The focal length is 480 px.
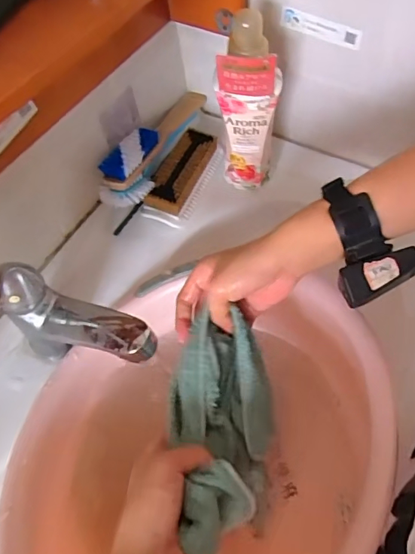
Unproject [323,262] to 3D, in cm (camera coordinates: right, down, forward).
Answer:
(10.6, -1.7, 41.2)

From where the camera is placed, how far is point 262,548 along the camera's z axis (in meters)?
0.495

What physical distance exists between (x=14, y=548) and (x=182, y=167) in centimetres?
43.8

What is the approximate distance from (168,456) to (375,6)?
48.0 cm

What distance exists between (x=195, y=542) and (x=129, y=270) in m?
0.358

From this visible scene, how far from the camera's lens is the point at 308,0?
1.641 ft

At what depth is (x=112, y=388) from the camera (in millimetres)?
577

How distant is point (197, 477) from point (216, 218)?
0.364 meters

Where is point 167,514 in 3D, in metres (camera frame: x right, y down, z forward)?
(-0.022, 0.152, 0.352)

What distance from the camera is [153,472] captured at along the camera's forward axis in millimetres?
370

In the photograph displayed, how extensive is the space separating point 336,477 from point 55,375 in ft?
1.041

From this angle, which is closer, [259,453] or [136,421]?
[259,453]

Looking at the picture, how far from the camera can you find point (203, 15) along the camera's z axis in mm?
559

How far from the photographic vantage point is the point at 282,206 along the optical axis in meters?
0.661

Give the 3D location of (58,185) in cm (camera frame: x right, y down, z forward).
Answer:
(-16.4, -11.1, 56.0)

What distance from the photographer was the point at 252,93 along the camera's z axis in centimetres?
52.0

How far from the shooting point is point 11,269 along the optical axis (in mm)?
449

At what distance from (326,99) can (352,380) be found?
354mm

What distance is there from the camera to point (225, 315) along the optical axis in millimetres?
432

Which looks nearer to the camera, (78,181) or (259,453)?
(259,453)
